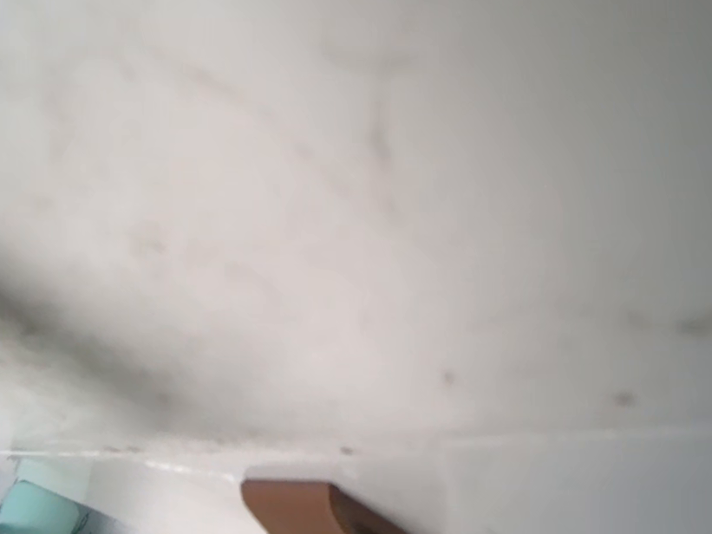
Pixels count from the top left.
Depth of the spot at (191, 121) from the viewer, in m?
approx. 0.036 m
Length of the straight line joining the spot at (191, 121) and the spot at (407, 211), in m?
approx. 0.015 m
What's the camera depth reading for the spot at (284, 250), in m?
approx. 0.042 m
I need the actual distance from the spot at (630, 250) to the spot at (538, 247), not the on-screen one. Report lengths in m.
approx. 0.005 m
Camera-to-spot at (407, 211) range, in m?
approx. 0.039 m
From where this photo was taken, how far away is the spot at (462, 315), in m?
approx. 0.044 m
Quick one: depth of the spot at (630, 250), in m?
approx. 0.039 m
